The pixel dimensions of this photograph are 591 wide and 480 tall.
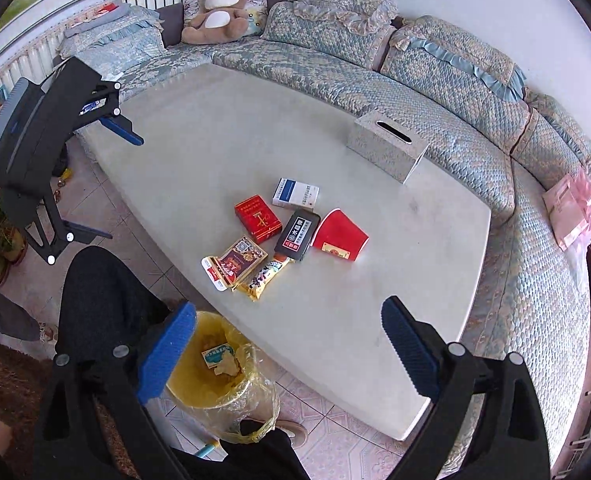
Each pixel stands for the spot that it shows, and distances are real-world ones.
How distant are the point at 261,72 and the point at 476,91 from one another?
1.196 m

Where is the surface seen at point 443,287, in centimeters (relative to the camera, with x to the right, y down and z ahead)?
(31.2, 10.1, 43.5)

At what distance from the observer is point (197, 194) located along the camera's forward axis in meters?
0.497

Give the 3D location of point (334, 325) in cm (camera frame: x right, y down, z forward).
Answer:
(6.6, 14.4, 38.7)

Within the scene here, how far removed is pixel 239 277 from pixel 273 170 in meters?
0.275

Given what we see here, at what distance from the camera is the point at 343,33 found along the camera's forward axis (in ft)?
3.548

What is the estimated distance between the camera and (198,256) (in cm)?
42.8

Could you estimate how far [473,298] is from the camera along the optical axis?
42.7cm

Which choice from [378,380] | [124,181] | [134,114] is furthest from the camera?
[134,114]

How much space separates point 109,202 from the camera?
101.6 centimetres

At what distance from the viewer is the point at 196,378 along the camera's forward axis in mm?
581

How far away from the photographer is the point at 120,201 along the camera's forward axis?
1.022 m

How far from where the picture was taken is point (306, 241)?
0.429 metres

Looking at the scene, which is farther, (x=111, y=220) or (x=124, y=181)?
(x=111, y=220)

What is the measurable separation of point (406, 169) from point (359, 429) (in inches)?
33.50

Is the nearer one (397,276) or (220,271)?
(220,271)

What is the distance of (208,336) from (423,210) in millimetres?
725

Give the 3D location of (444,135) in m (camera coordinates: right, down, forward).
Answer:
(0.663, -0.459, 0.851)

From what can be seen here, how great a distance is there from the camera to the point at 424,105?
0.987 meters

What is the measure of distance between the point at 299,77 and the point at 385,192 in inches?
31.93

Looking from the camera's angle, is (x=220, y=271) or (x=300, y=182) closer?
(x=220, y=271)

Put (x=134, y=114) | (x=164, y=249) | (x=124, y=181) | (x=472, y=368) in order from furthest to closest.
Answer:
1. (x=134, y=114)
2. (x=124, y=181)
3. (x=164, y=249)
4. (x=472, y=368)

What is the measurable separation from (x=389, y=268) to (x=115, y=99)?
0.503 meters
